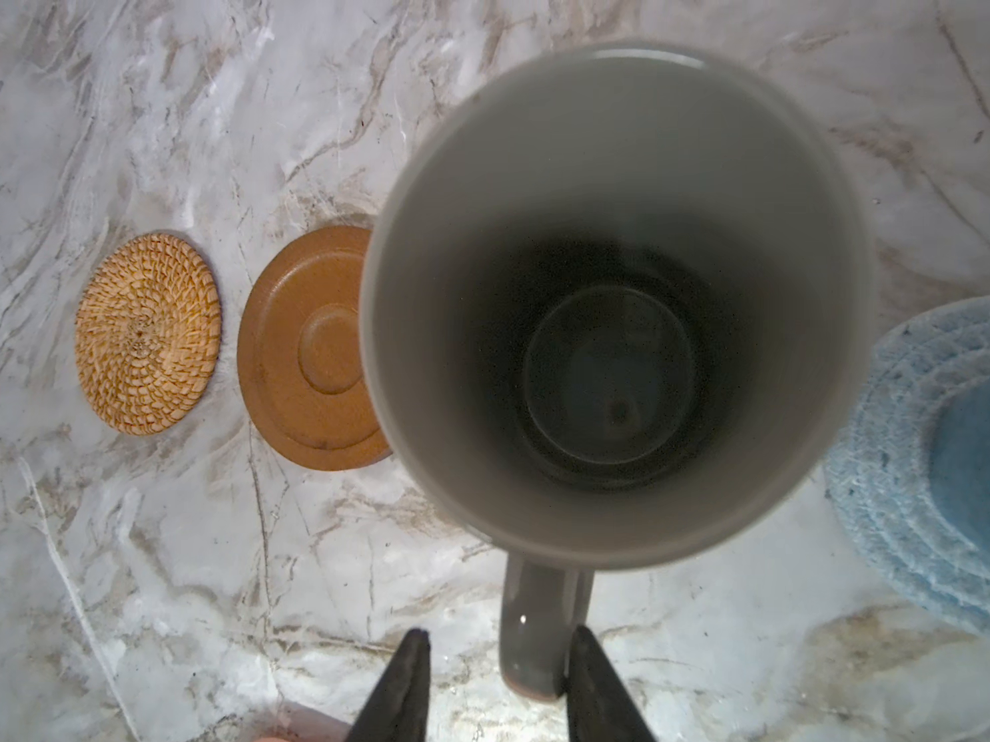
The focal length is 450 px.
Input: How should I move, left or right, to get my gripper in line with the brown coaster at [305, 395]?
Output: left
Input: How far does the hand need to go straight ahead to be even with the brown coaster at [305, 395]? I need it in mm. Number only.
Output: 135
